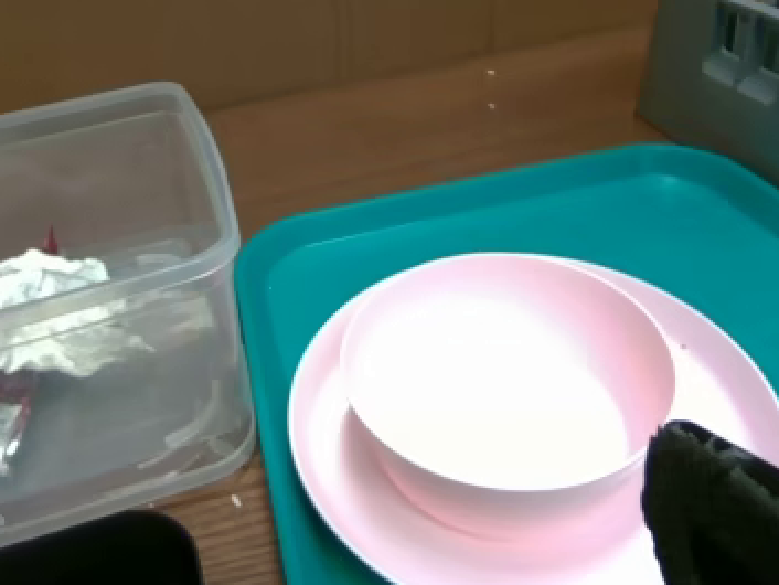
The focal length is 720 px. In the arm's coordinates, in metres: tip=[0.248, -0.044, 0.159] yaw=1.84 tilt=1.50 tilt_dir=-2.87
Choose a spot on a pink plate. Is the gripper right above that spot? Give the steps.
Pink plate: at (415, 550)
Going straight down, the gripper lands: below the image
Gap right in the image ≈ 0.023 m
Gap up in the image ≈ 0.086 m
Image right, in the arm's axes = (cos(yaw), sin(yaw)) = (cos(1.84), sin(1.84)) = (-0.266, 0.964)
Image up, in the arm's axes = (-sin(yaw), cos(yaw)) = (-0.964, -0.266)
Move = gap right × image right + gap up × image up = 0.023 × (-0.266, 0.964) + 0.086 × (-0.964, -0.266) = (-0.089, -0.001) m
New position = tip + move = (0.248, -0.044) + (-0.089, -0.001) = (0.159, -0.045) m
Length of the move = √((-0.089)² + (-0.001)²) = 0.089 m
Lined up (within 0.02 m)? 0.089 ≥ 0.02, so no
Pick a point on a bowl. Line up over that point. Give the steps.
Bowl: at (508, 358)
Going straight down, the gripper lands: below the image
Gap right in the image ≈ 0.074 m
Gap up in the image ≈ 0.169 m
Image right, in the arm's axes = (cos(yaw), sin(yaw)) = (cos(1.84), sin(1.84)) = (-0.266, 0.964)
Image up, in the arm's axes = (-sin(yaw), cos(yaw)) = (-0.964, -0.266)
Move = gap right × image right + gap up × image up = 0.074 × (-0.266, 0.964) + 0.169 × (-0.964, -0.266) = (-0.183, 0.026) m
New position = tip + move = (0.248, -0.044) + (-0.183, 0.026) = (0.065, -0.018) m
Length of the move = √((-0.183)² + 0.026²) = 0.185 m
Already lined up (within 0.02 m)? 0.185 ≥ 0.02, so no
